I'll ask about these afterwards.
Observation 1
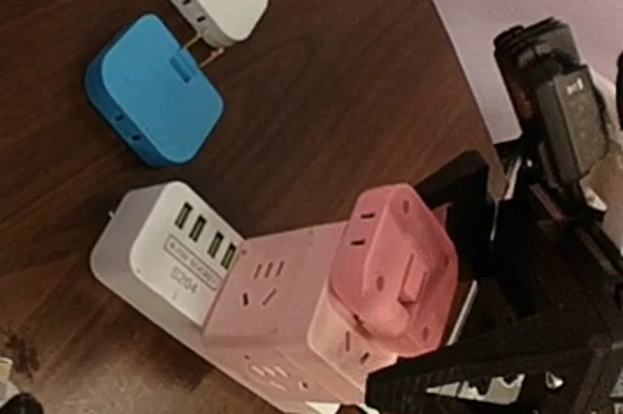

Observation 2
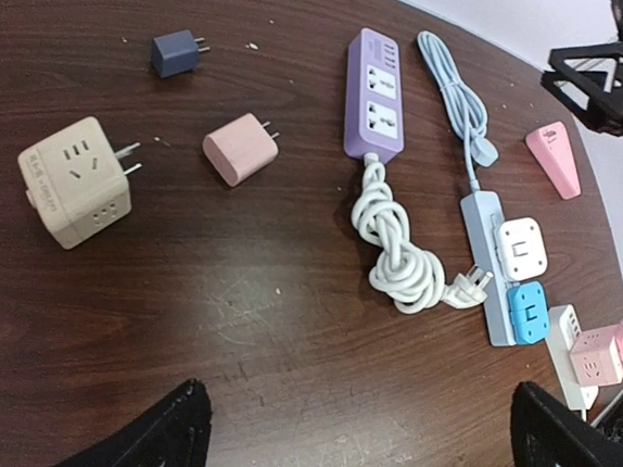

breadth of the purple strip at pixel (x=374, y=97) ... 0.058 metres
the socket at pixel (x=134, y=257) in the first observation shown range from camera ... 0.229 metres
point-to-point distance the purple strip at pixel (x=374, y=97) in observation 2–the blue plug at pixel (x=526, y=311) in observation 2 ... 0.274 metres
